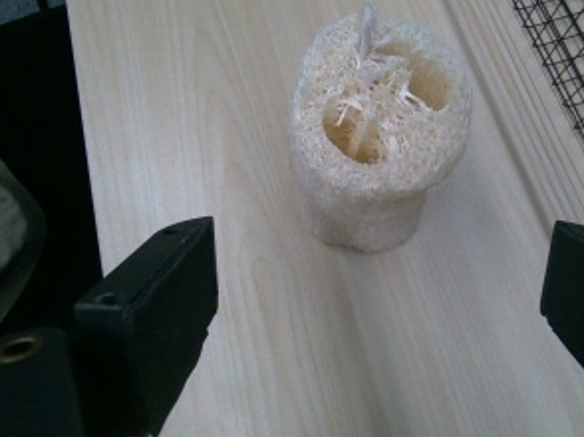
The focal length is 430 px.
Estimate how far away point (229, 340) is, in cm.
19.2
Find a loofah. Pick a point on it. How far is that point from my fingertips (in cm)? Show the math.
Where the fingertips would meet: at (371, 233), depth ≈ 11.2 cm
Loofah: at (382, 94), depth ≈ 13.9 cm
Forward = object depth − fingertip depth = 13.9 − 11.2 = 2.7 cm
Right of the fingertips ≈ 0.6 cm
Down from the fingertips ≈ -4.3 cm
Straight-line distance = √(forward² + right² + down²) = √(2.7² + 0.6² + (-4.3)²) = 5.1 cm
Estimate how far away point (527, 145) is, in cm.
22.1
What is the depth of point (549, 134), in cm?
22.3
